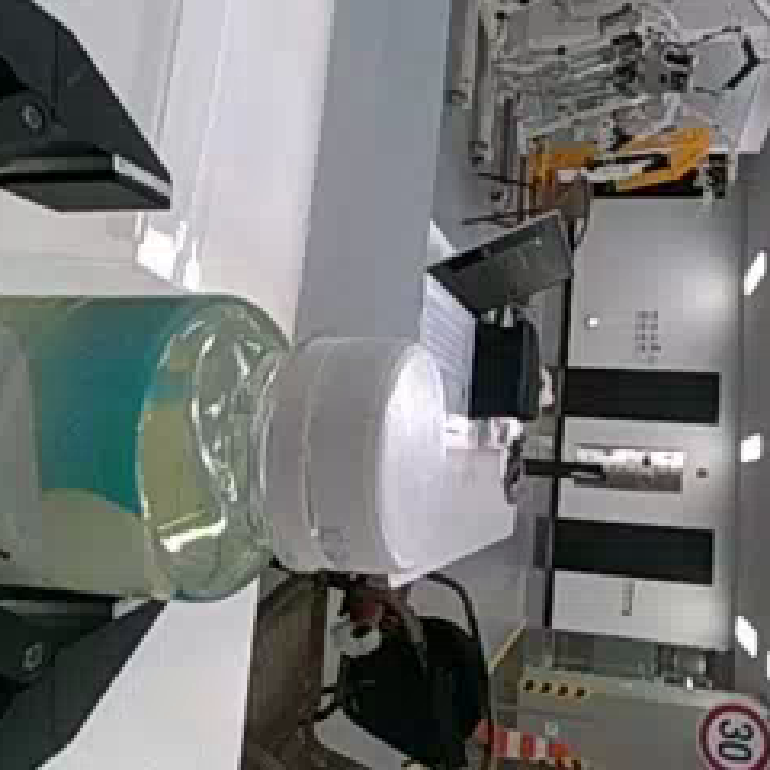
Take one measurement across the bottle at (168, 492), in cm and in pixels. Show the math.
True span ≈ 5.3 cm
Endpoints: (168, 299), (168, 598)
Apparent span = 598 − 299 = 299 px
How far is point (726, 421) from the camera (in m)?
7.22
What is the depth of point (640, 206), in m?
7.27
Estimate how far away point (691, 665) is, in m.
7.09
